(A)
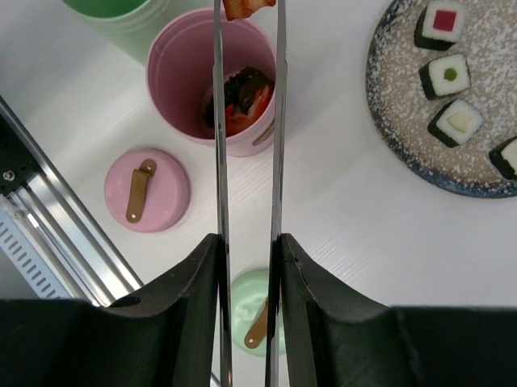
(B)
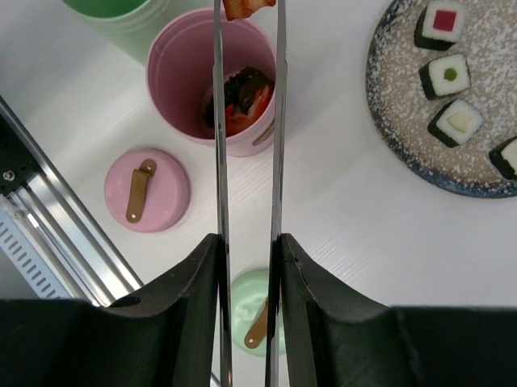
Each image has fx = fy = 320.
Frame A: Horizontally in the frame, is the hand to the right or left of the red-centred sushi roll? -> left
